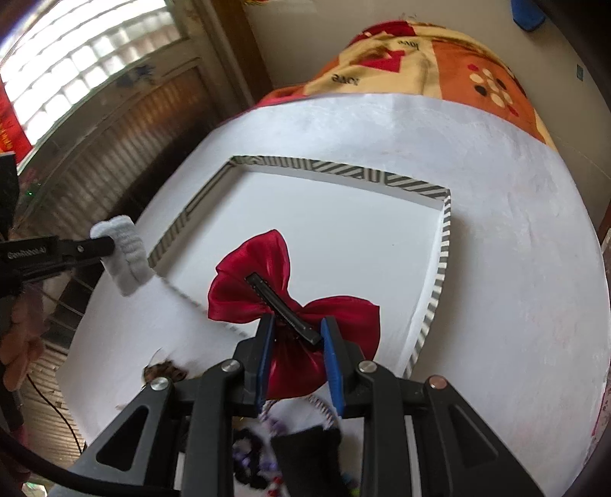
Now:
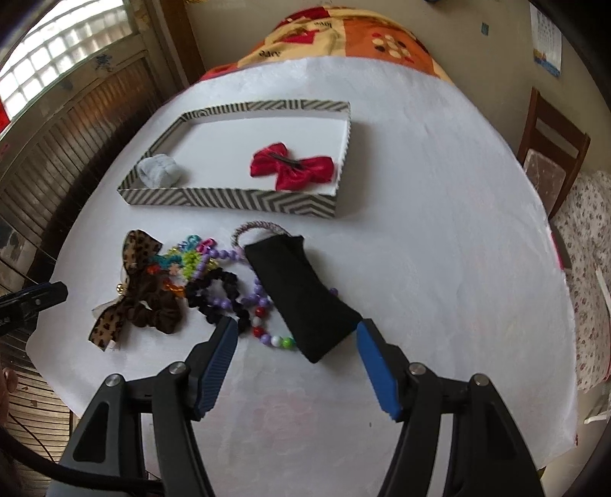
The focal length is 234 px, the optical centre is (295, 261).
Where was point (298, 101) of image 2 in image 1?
[381, 173]
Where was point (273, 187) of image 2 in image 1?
hidden
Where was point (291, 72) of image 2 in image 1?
[373, 113]
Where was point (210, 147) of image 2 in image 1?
[260, 223]
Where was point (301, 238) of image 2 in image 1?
[339, 439]
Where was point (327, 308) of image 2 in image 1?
out of view
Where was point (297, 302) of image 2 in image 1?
out of view
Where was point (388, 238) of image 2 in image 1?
hidden
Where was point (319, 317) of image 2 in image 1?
out of view
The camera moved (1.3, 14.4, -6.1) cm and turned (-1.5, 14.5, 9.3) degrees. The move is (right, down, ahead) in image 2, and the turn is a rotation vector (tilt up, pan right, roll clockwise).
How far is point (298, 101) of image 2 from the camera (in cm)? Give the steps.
In image 1: (381, 173)
Lens distortion: too large to triangulate
Depth: about 32.5 cm
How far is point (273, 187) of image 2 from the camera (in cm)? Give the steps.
In image 1: hidden, so can't triangulate
Depth: about 27.1 cm
